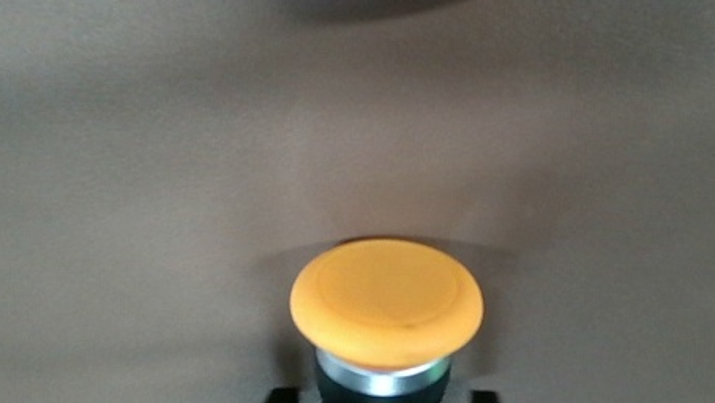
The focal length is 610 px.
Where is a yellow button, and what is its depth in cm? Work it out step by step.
Pixel: (384, 304)
Edge pixels: (291, 304), (482, 304)
Apparent size = 482 − 291 = 191 px
Actual size ≈ 3.8 cm
Depth = focal length × actual size ÷ apparent size = 610 × 3.8 ÷ 191 = 12.1 cm
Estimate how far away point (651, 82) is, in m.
0.127
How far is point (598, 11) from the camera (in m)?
0.120
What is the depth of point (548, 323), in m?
0.152
